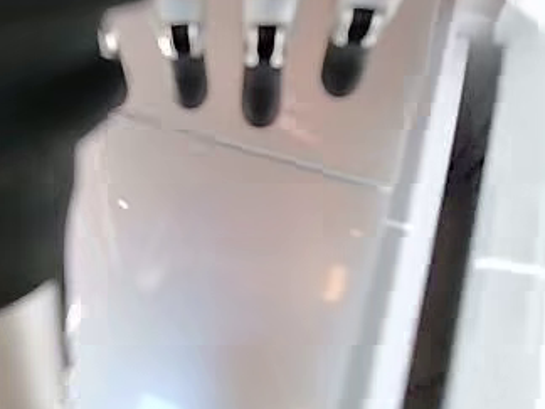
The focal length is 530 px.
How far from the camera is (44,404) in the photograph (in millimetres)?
83

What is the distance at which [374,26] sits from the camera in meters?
0.173

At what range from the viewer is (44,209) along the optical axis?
0.220 ft

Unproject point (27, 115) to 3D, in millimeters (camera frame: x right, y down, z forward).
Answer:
(-29, -11, 60)

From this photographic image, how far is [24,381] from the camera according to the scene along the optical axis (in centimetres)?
7.8

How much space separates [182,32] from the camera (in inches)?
6.63

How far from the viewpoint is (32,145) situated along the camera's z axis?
61mm

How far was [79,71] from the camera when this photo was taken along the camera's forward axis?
6.3 cm

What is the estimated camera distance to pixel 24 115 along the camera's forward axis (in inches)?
2.35

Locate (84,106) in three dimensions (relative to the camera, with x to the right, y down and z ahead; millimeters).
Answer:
(-23, -12, 64)

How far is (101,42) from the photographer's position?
66 mm
